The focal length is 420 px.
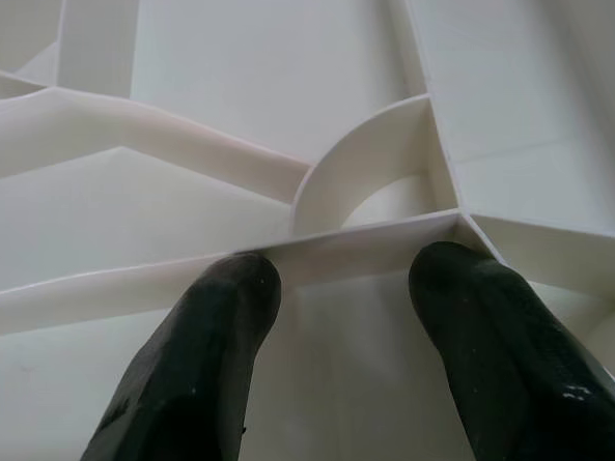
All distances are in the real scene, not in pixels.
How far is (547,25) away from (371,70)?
0.188ft

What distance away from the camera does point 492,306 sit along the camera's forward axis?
2.66 inches

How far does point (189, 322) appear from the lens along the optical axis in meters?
0.065

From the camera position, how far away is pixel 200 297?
7.1 cm

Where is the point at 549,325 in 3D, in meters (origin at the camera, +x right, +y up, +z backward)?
(0.036, -0.014, -0.062)

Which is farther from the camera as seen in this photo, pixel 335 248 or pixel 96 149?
pixel 96 149

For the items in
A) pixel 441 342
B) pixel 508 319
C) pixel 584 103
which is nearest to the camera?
pixel 508 319

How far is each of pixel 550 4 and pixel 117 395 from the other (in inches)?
6.48

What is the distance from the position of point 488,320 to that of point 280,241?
51mm

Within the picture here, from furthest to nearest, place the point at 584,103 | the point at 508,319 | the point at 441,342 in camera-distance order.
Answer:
1. the point at 584,103
2. the point at 441,342
3. the point at 508,319

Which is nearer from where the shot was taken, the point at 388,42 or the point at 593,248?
the point at 593,248

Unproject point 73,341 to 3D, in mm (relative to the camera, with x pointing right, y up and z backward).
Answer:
(-70, -33, -125)

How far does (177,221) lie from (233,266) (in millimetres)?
50

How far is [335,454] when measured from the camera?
97mm

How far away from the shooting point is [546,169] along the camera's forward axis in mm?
116

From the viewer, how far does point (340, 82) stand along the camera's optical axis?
0.141 metres

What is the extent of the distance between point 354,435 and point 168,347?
2.18 inches

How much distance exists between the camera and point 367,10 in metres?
0.145

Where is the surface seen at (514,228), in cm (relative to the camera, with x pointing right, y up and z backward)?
(4.8, 0.0, -9.7)

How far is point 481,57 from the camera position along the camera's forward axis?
128 mm

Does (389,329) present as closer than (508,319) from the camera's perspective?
No

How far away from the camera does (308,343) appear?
0.109m

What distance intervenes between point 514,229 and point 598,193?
32 mm
